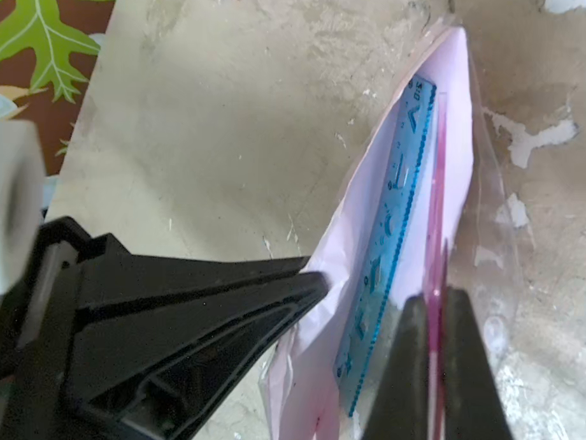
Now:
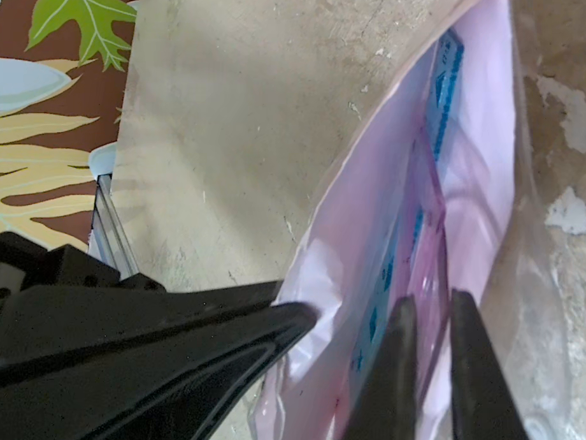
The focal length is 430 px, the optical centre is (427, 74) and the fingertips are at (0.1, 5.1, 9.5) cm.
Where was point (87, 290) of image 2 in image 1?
[149, 257]
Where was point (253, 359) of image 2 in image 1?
[279, 318]
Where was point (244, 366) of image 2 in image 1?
[270, 325]
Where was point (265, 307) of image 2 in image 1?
[295, 273]
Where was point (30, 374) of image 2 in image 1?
[117, 314]
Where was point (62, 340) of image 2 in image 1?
[139, 290]
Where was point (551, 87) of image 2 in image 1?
[502, 121]
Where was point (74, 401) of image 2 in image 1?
[156, 332]
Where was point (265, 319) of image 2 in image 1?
[294, 283]
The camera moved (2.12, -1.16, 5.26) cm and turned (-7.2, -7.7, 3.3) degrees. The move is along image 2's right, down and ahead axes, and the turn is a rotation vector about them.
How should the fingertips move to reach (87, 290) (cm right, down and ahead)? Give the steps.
Same point in image 1: (149, 257)
Lens distortion: small
Without the rotation = (149, 257) rotated by (7.2, 7.7, -3.3) degrees = (243, 198)
Shift in x = 243 − 87 = 156 px
Pixels from centre = 243 − 427 = -184 px
Depth = (focal length × move right − pixels from centre × move ahead) / shift = (430 × 2.12 − (-184) × 5.26) / 156 = (911.6 − (-967.84)) / 156 = 1879.44 / 156 = 12.0 cm
Right of the camera ≈ -9.5 cm
Down from the camera ≈ 5.7 cm
From the fingertips = (right, down, depth) − fingertips = (-9.5, 5.7, 12.0) − (0.1, 5.1, 9.5) = (-9.6, 0.6, 2.5) cm
Would closing now pinch that exact spot? no
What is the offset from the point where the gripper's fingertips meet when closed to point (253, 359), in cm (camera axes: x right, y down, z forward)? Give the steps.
Same point in image 1: (279, 318)
Lens distortion: small
Without the rotation = (279, 318) rotated by (7.2, 7.7, -3.3) degrees = (359, 250)
Shift in y = 250 − 359 = -109 px
Pixels from centre = 250 − 74 = 176 px
Depth = (focal length × move down − pixels from centre × move ahead) / shift = (430 × (-1.16) − 176 × 5.26) / (-109) = (-498.8 − 925.76) / (-109) = -1424.56 / (-109) = 13.1 cm
Right of the camera ≈ -5.3 cm
Down from the camera ≈ 8.1 cm
From the fingertips = (right, down, depth) − fingertips = (-5.3, 8.1, 13.1) − (0.1, 5.1, 9.5) = (-5.4, 3.0, 3.6) cm
Would closing now pinch that exact spot? no
